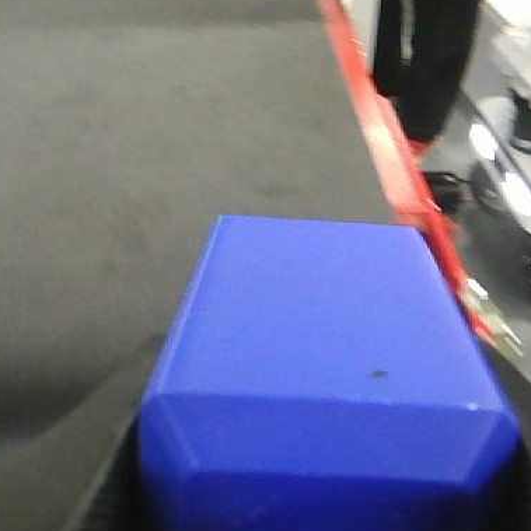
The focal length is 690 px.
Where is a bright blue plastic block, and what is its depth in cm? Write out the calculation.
Pixel: (328, 419)
Opposite edges: (146, 395), (500, 395)
Apparent span = 500 − 146 = 354 px
Physical span ≈ 4.4 cm
Depth = focal length × physical span / apparent span = 690 × 4.4 / 354 = 8.6 cm
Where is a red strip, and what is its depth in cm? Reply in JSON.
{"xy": [407, 191], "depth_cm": 61.7}
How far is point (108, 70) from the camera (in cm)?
79.3
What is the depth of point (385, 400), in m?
0.08
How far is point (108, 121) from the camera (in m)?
0.69
